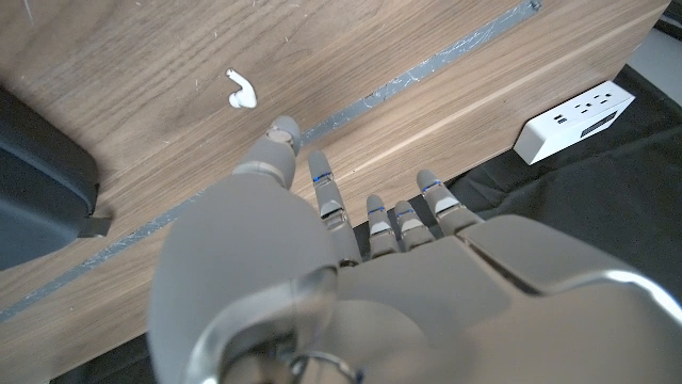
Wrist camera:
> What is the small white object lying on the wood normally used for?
Listening to audio
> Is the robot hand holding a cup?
No, the robot hand isn't holding a cup.
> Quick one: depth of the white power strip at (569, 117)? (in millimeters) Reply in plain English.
The white power strip at (569, 117) sits about 394 mm away.
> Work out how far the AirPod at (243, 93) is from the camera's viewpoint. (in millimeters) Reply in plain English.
213 mm, roughly.
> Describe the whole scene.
A grey robotic hand reaches over a wood-grain surface that has a line of silvery tape running across it. A small white earbud lies on the wood, and a white power strip sits near the edge. A dark padded-looking object is at the left, and black fabric shows beyond the wood.
